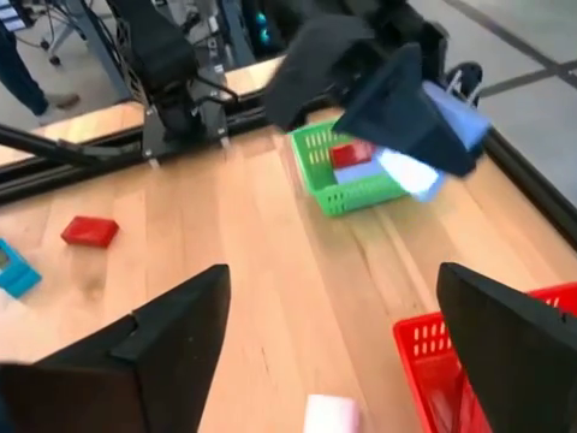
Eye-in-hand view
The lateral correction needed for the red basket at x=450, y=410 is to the right.
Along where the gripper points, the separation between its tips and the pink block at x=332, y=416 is 5 in.
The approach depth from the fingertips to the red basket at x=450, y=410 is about 5 in.
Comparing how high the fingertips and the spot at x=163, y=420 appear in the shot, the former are higher.
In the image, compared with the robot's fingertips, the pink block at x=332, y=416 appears lower.
